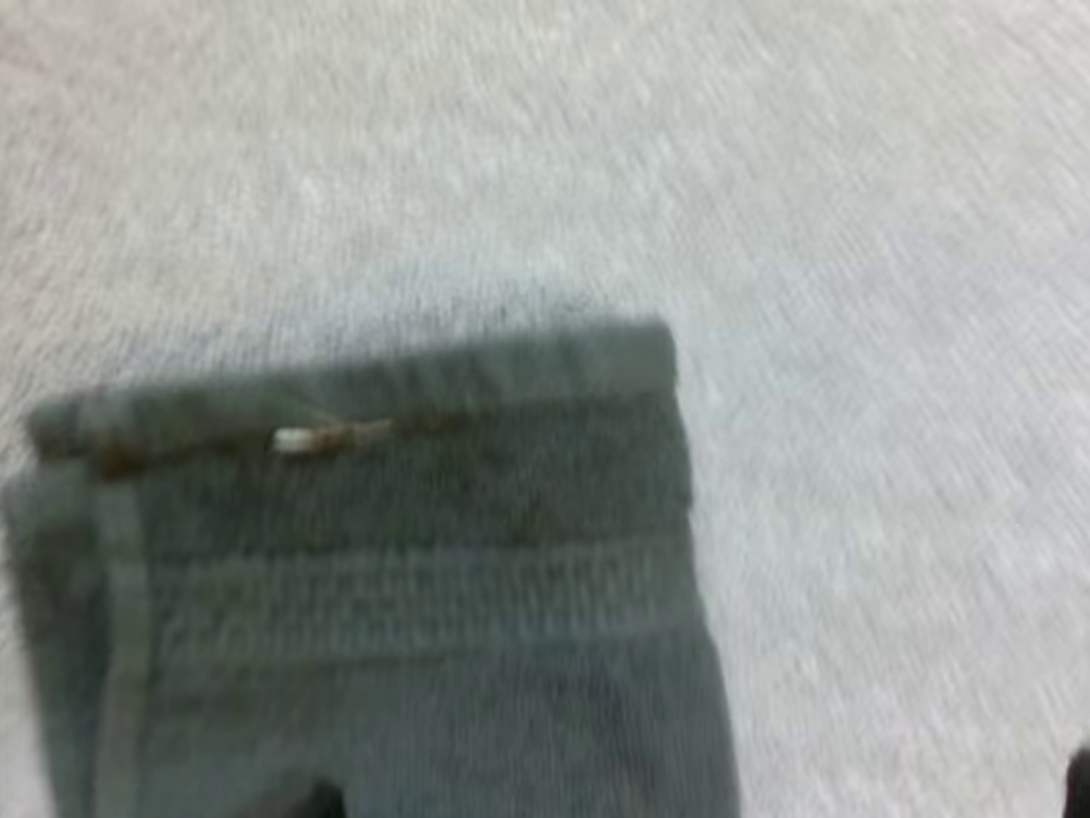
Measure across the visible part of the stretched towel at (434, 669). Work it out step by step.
Actual span ≈ 14.8 cm
Endpoints: (45, 721), (706, 633)
Span in the image = √((706 - 45)² + (721 - 633)²) = 667 px
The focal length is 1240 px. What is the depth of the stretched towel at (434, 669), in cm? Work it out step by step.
Depth = focal length × actual span / span in the image = 1240 × 14.8 / 667 = 27.5 cm
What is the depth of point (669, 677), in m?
0.273
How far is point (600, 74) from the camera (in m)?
0.288
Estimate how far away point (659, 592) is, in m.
0.269
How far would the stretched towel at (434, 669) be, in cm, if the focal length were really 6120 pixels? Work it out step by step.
Depth = focal length × actual span / span in the image = 6120 × 14.8 / 667 = 135.8 cm
